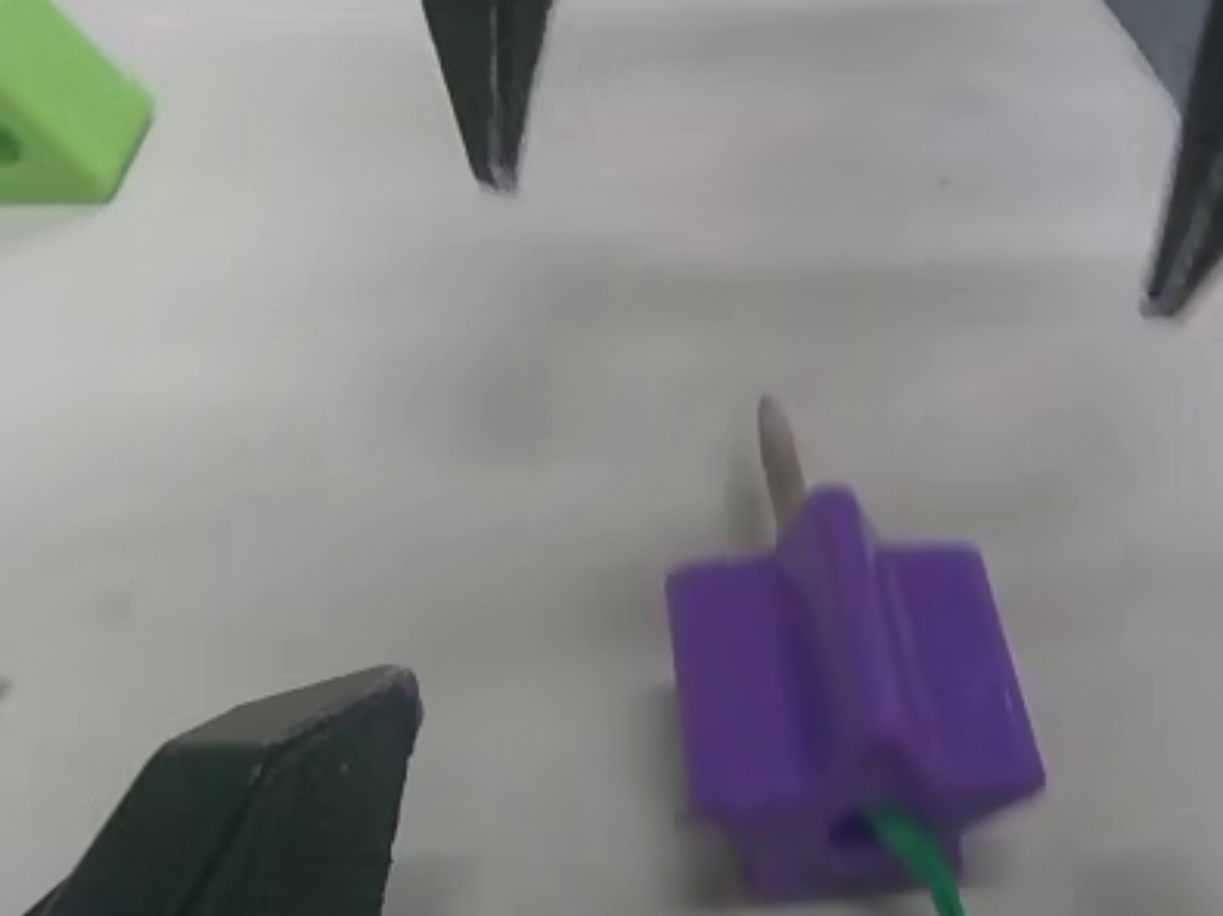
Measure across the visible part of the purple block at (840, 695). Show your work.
Physical size ≈ 3.8 cm
Opposite edges: (791, 522), (895, 886)
Size in the image = √((895 - 791)² + (886 - 522)²) = 379 px
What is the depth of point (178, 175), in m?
0.21
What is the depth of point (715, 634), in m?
0.12
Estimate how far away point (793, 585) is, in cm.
11.9
